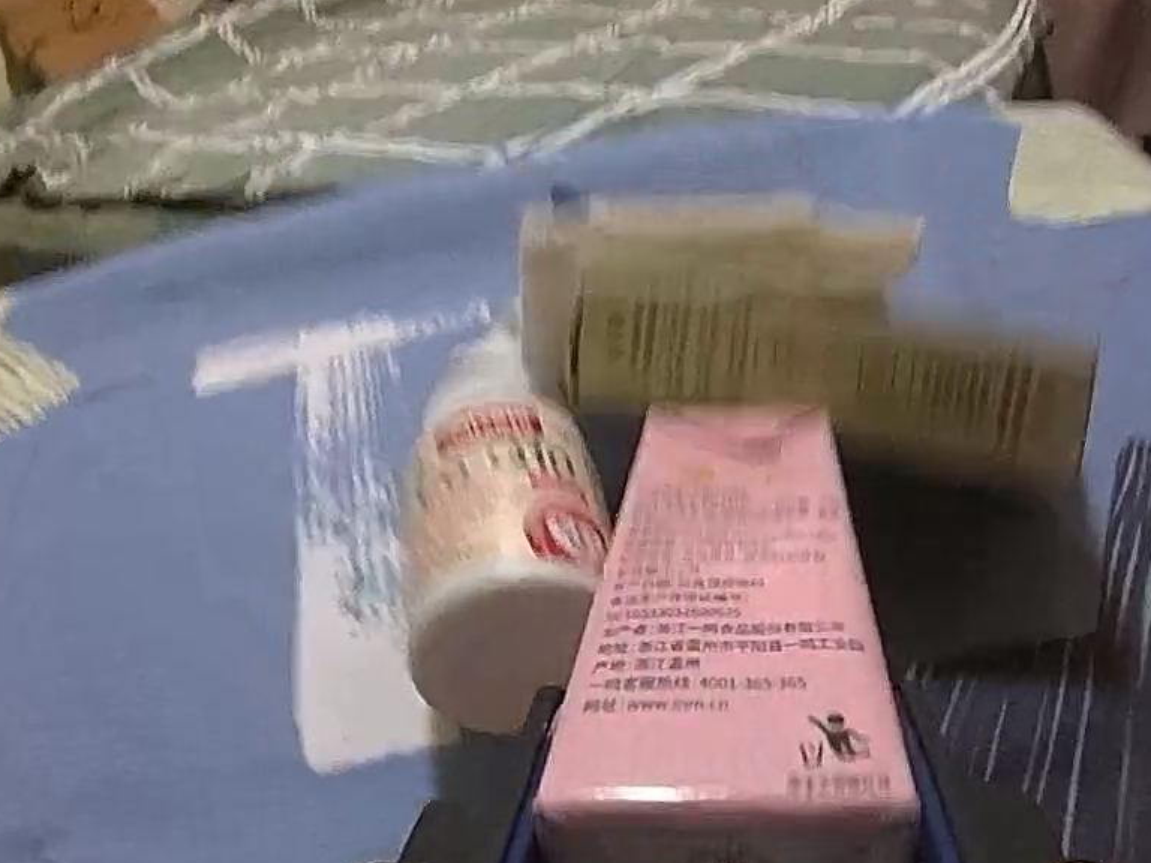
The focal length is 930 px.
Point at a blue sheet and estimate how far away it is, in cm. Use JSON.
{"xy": [111, 679], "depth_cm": 20.1}
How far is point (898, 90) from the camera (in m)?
1.125
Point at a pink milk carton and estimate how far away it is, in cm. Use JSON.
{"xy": [727, 793], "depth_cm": 8.8}
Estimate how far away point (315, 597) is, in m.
0.223
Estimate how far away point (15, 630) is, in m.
0.214
